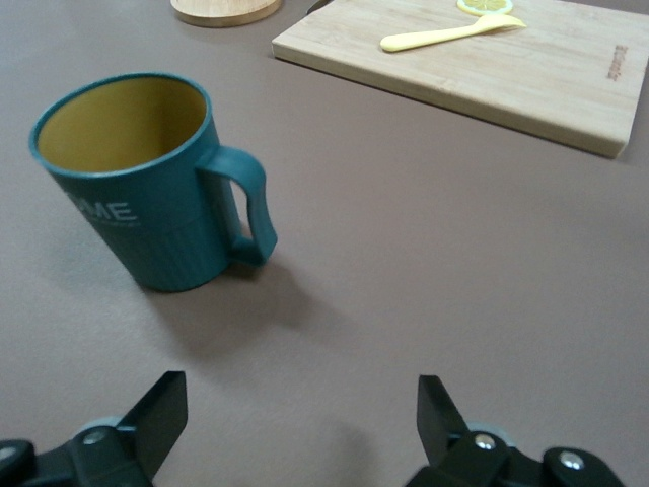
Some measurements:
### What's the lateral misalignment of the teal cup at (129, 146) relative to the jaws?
Left 10.8 cm

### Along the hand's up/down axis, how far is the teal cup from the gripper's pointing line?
Up 11.6 cm

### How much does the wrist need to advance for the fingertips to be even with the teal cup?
7.9 cm

